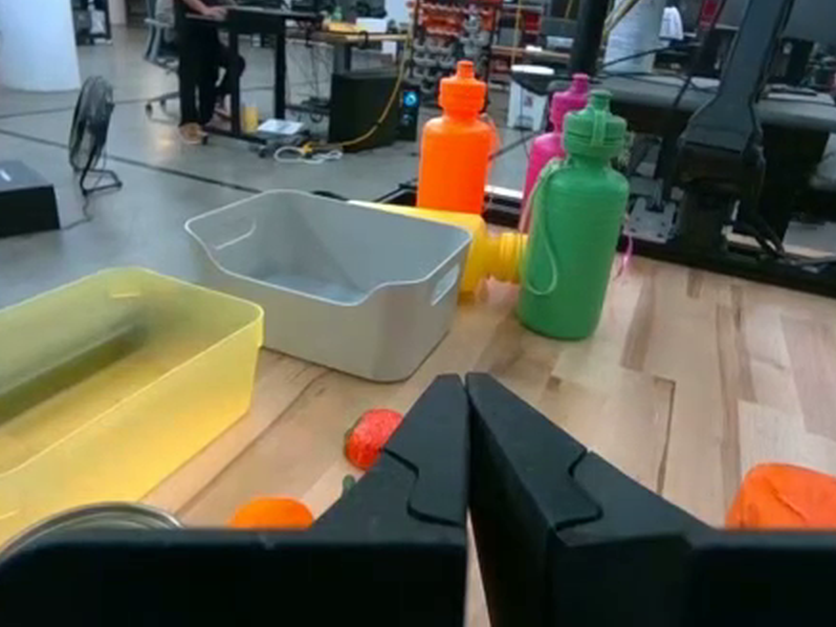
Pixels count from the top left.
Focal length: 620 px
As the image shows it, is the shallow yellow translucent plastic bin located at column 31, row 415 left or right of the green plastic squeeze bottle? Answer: Left.
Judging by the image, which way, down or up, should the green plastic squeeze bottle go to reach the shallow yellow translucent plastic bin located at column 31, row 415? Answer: Down.
